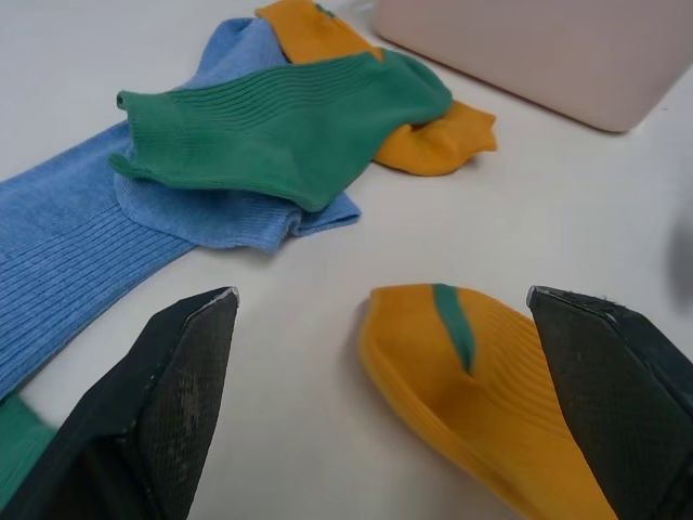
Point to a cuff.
(478, 368)
